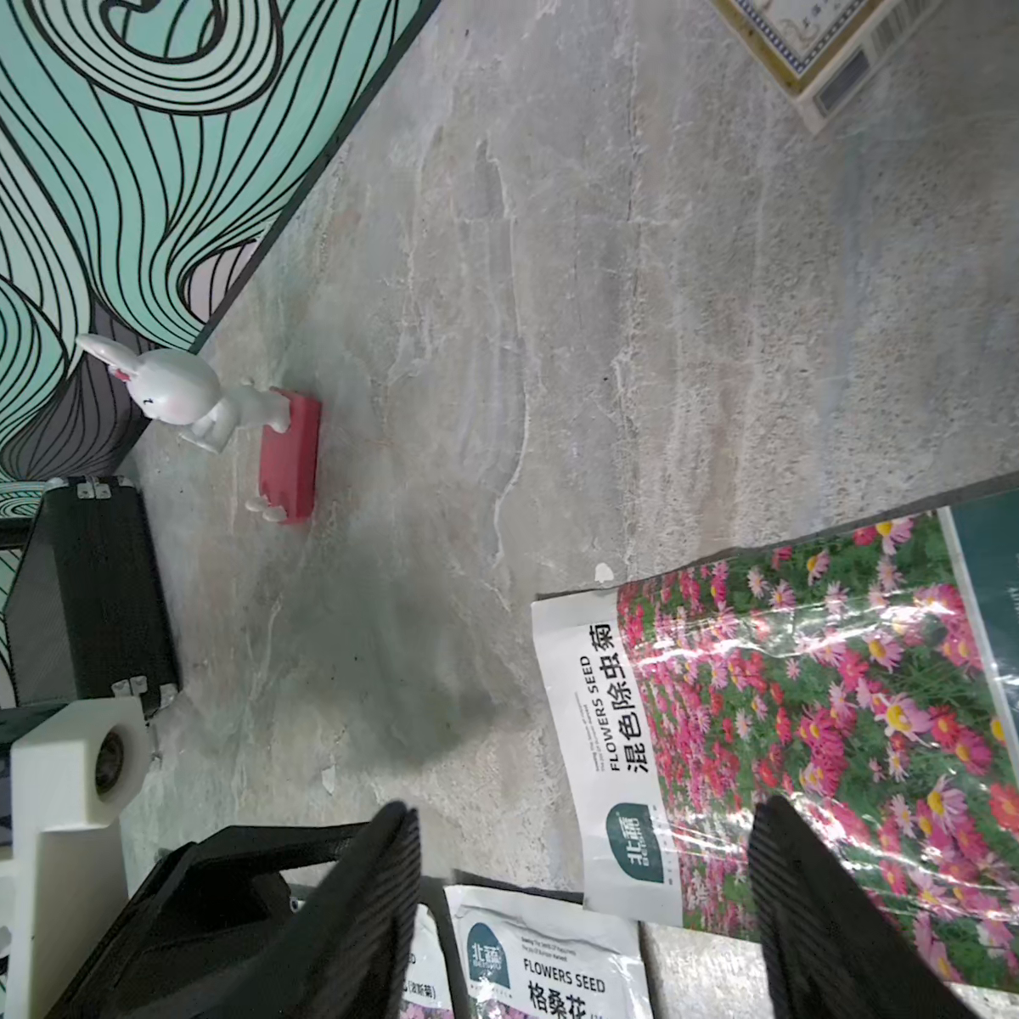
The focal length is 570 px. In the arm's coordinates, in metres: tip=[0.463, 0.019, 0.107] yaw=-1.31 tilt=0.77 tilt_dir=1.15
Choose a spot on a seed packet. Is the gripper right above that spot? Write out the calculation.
Seed packet: at (881, 670)
Spot straight below the gripper: (776, 679)
Gap right in the picture ≈ 0.029 m
Gap up in the picture ≈ 0.008 m
Picture right, in the arm's axes = (cos(yaw), sin(yaw)) = (cos(-1.31), sin(-1.31)) = (0.258, -0.966)
Picture up, in the arm's axes = (-sin(yaw), cos(yaw)) = (0.966, 0.258)
Move = gap right × picture right + gap up × picture up = 0.029 × (0.258, -0.966) + 0.008 × (0.966, 0.258) = (0.015, -0.026) m
Goal = tip + move = (0.463, 0.019) + (0.015, -0.026) = (0.478, -0.007) m
Length of the move = √(0.015² + (-0.026)²) = 0.030 m
Lined up (within 0.02 m)? 0.030 ≥ 0.02, so no
